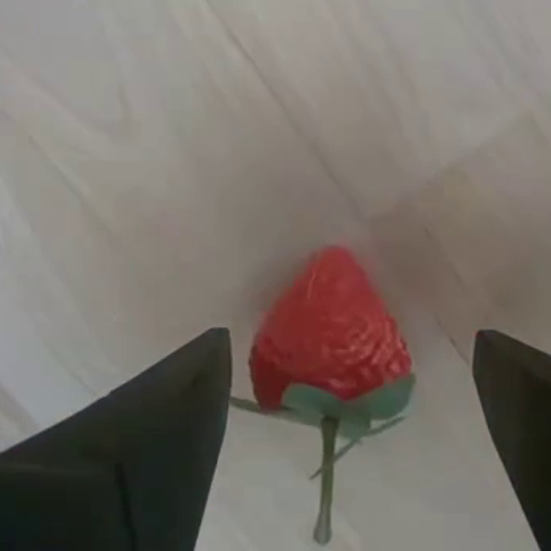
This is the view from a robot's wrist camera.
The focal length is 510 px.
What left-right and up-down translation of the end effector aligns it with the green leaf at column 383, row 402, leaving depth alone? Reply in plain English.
0.002 m to the right and 0.003 m down, then it's aligned.
